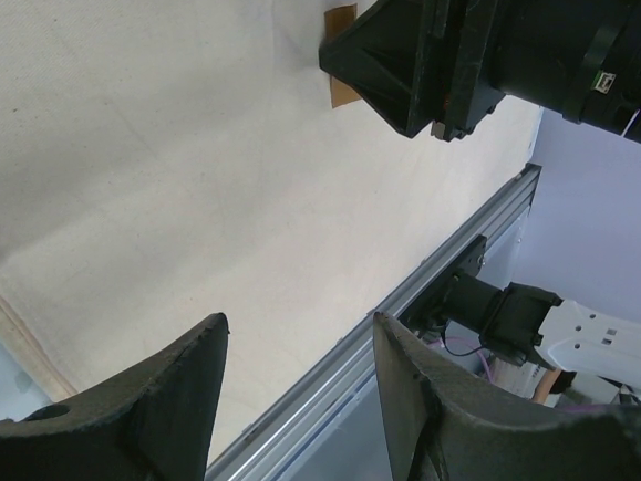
[request] Given 0.3 m, is pixel (x=493, y=221) nearer the camera than that?
[reply] no
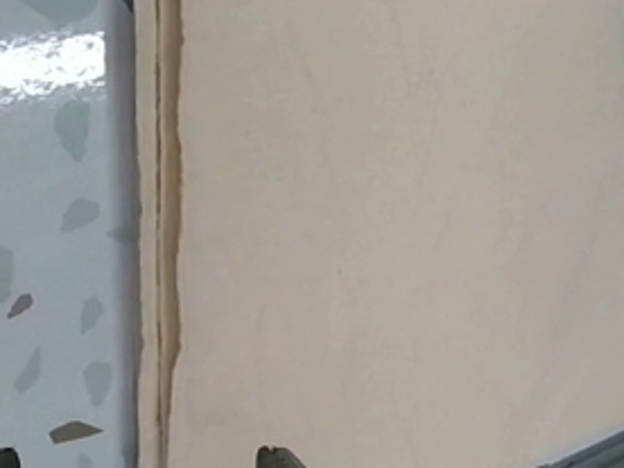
[request] Given 0.15 m, is pixel (x=127, y=333) nearer the camera than that?
[reply] no
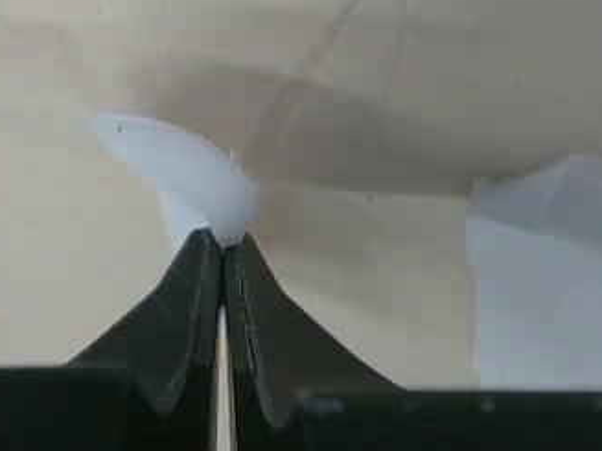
[request] Given 0.4 m, is pixel (x=593, y=383) nearer the camera than that?
[reply] yes
